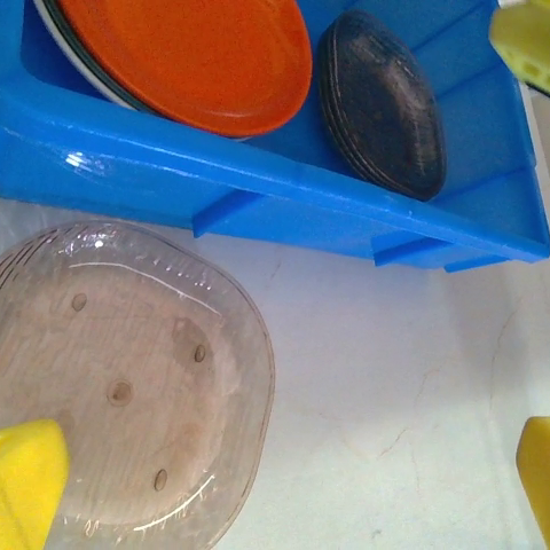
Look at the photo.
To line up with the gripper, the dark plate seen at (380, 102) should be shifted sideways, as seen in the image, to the left.
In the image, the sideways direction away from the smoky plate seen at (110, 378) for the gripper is right.
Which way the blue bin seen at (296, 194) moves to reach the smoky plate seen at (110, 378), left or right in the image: left.
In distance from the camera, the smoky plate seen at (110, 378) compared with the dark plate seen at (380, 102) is closer.
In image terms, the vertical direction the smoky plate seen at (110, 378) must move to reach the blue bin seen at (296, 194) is up.
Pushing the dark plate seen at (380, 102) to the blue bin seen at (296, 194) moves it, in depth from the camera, closer
